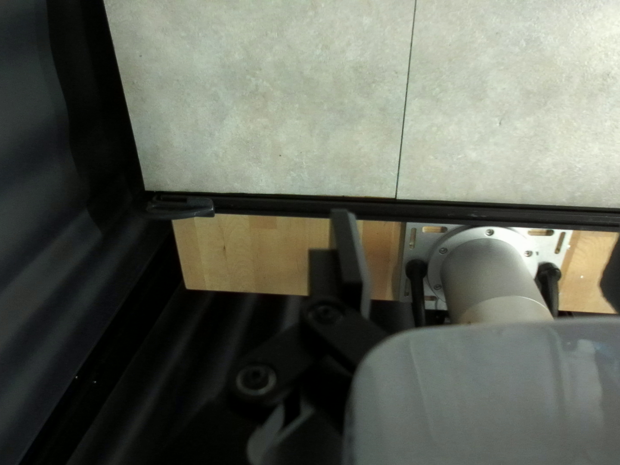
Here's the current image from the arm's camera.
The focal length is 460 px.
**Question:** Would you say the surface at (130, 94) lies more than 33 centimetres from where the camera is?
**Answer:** yes

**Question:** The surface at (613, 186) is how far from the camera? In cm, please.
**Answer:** 50.7 centimetres

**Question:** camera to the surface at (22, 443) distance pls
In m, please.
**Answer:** 0.654 metres

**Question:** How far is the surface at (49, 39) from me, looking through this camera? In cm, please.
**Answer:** 55.0 centimetres

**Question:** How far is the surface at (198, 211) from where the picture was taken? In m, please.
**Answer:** 0.535 metres

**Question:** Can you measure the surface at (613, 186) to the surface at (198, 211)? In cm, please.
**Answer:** 45.1 centimetres

